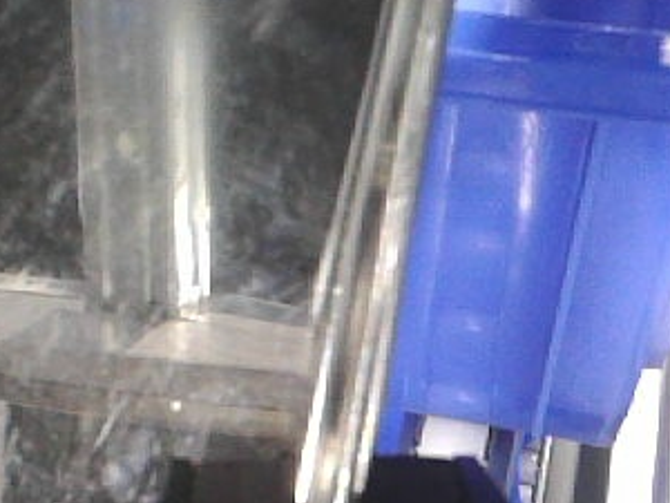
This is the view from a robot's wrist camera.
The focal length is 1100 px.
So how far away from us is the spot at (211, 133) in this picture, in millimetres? 208 millimetres.
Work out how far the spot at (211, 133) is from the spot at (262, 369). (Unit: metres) 0.047 metres.
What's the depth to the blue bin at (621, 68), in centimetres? 23.7 centimetres.
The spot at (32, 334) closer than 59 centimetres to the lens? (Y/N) Y.
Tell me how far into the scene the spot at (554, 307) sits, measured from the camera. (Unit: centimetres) 32.6 centimetres.
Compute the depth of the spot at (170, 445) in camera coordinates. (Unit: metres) 0.224 metres.
